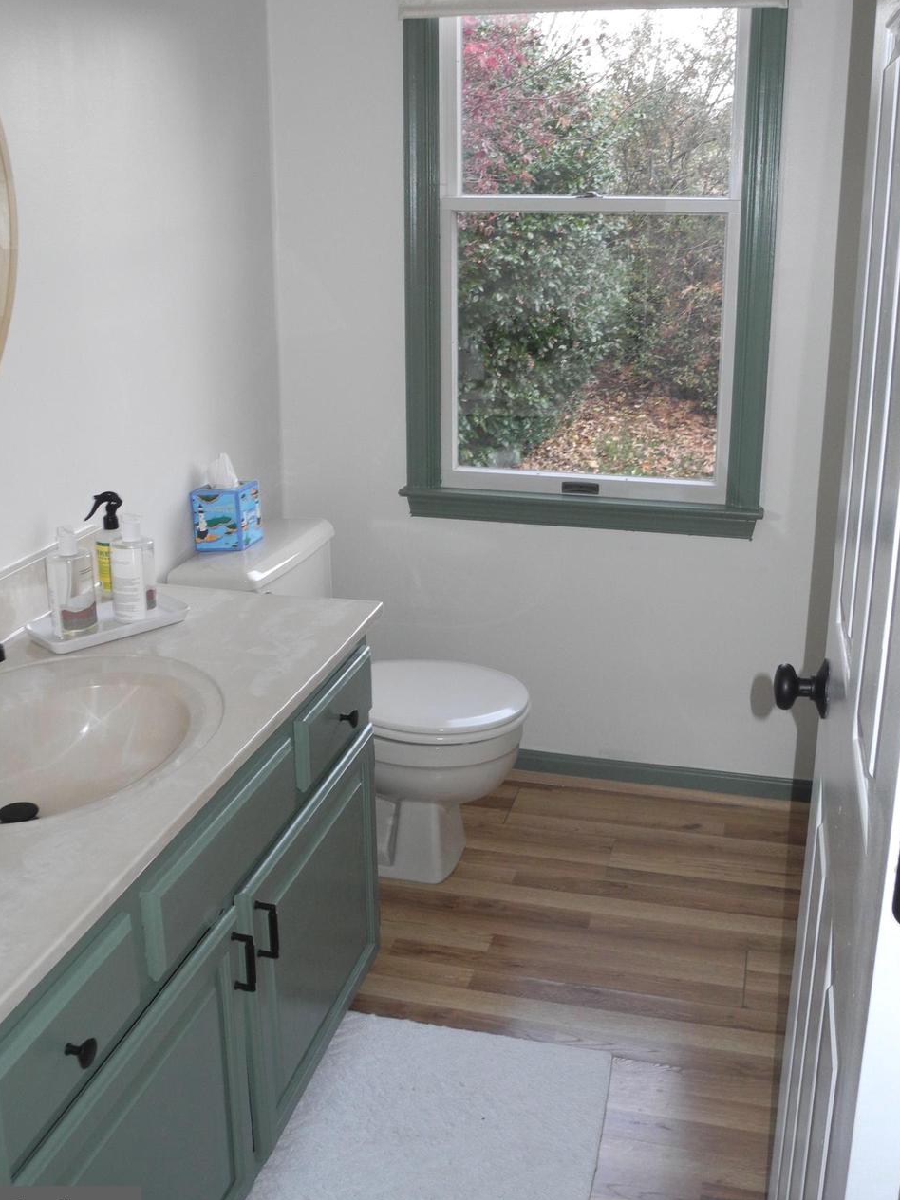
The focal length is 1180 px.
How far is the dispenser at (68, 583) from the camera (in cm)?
191.3
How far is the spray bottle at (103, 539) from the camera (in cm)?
209.3
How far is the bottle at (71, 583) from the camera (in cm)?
191.3
